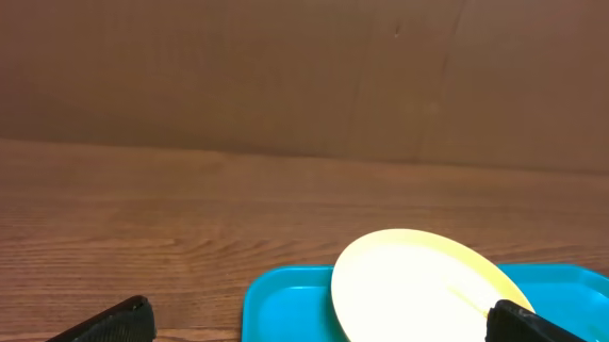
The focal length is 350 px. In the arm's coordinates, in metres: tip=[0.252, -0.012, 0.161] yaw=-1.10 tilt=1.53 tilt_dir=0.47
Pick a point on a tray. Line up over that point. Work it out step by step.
Tray: pixel (282, 310)
Spot straight below the gripper: below the picture
Offset right in the picture ≈ -0.010 m
Offset up in the picture ≈ 0.155 m
Picture right, in the arm's axes = (cos(yaw), sin(yaw)) = (cos(-1.10), sin(-1.10)) = (0.454, -0.891)
Picture up, in the arm's axes = (-sin(yaw), cos(yaw)) = (0.891, 0.454)
Move = offset right * picture right + offset up * picture up = -0.010 * (0.454, -0.891) + 0.155 * (0.891, 0.454) = (0.134, 0.079) m
New position = tip + move = (0.252, -0.012) + (0.134, 0.079) = (0.386, 0.067) m
Length of the move = sqrt(0.134^2 + 0.079^2) = 0.156 m
Lined up already (within 0.02 m)? 0.156 >= 0.02, so no
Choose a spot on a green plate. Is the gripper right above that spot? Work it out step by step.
Green plate: pixel (415, 298)
Spot straight below the gripper: below the picture
Offset right in the picture ≈ 0.117 m
Offset up in the picture ≈ 0.179 m
Picture right, in the arm's axes = (cos(yaw), sin(yaw)) = (cos(-1.10), sin(-1.10)) = (0.454, -0.891)
Picture up, in the arm's axes = (-sin(yaw), cos(yaw)) = (0.891, 0.454)
Move = offset right * picture right + offset up * picture up = 0.117 * (0.454, -0.891) + 0.179 * (0.891, 0.454) = (0.213, -0.023) m
New position = tip + move = (0.252, -0.012) + (0.213, -0.023) = (0.465, -0.035) m
Length of the move = sqrt(0.213^2 + (-0.023)^2) = 0.214 m
Lined up (within 0.02 m)? 0.214 >= 0.02, so no
